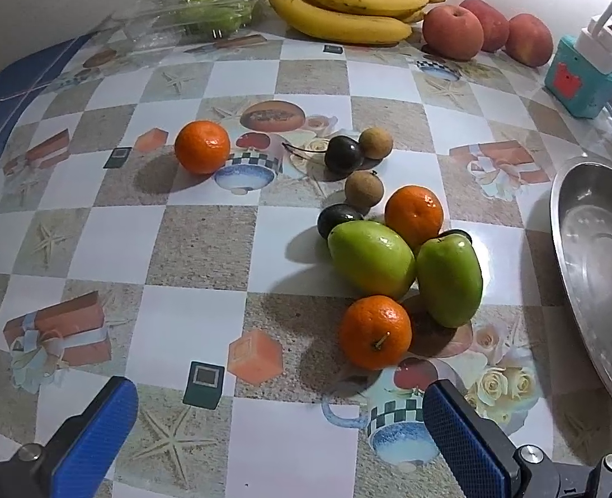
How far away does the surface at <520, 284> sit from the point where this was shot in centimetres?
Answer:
Roughly 20.5cm.
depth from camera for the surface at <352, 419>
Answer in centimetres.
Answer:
The camera is 16.3cm from the surface at <352, 419>.
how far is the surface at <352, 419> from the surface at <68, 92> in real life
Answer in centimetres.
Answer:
Around 44.0cm, point to point.
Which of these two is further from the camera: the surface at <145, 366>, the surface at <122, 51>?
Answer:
I'd go with the surface at <122, 51>.
